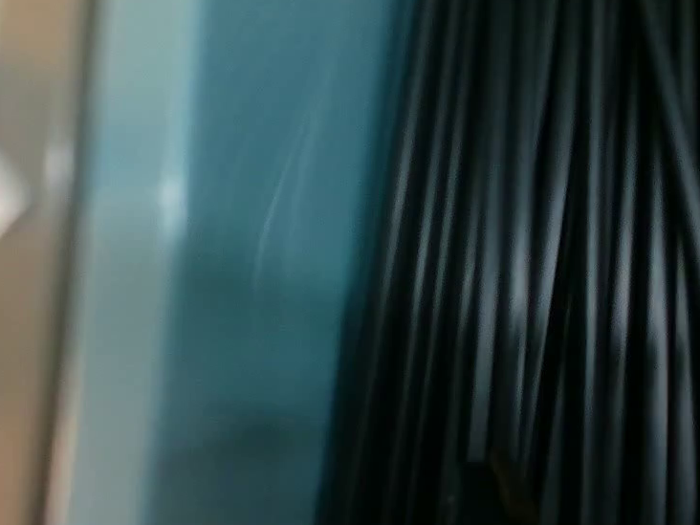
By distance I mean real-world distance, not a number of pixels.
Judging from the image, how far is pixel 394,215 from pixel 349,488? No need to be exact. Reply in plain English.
Straight-line distance, pixel 394,215 to pixel 349,488: 0.06 m.

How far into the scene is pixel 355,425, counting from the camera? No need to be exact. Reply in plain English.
The picture puts pixel 355,425 at a depth of 0.19 m.

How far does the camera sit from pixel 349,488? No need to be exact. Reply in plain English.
The picture puts pixel 349,488 at a depth of 0.19 m.

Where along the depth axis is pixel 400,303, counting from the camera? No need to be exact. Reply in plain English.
The picture puts pixel 400,303 at a depth of 0.19 m.

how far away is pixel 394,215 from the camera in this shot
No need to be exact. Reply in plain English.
The picture puts pixel 394,215 at a depth of 0.19 m.

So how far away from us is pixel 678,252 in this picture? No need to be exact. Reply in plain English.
From the lens, pixel 678,252 is about 0.19 m away.

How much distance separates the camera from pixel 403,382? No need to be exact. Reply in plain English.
Pixel 403,382 appears at a camera distance of 0.19 m.

